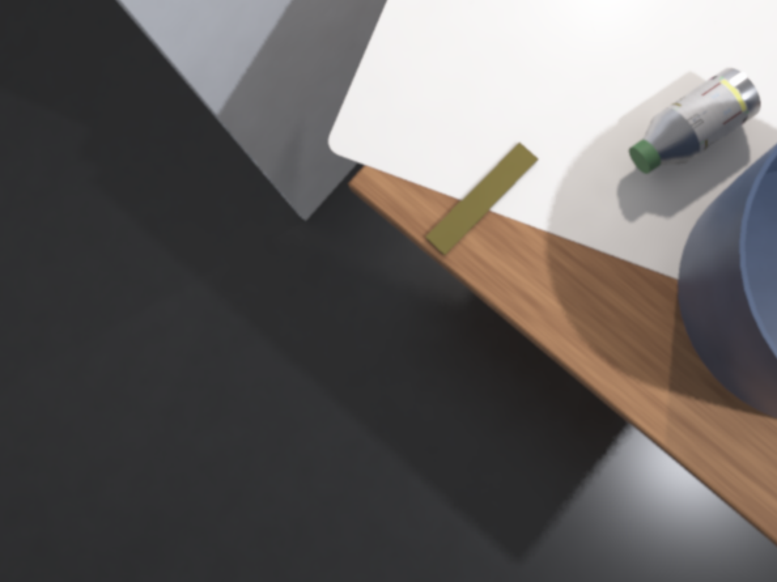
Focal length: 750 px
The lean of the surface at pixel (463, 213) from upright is 90 degrees.
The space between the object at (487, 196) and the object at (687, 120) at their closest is 84 mm.
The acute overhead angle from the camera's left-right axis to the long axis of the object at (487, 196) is 45 degrees.
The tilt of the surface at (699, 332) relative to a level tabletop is 87 degrees.
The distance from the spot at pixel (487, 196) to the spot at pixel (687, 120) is 194 mm.
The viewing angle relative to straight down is 9 degrees.
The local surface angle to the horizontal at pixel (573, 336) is 0 degrees.
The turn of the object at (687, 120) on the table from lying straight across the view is 34 degrees.
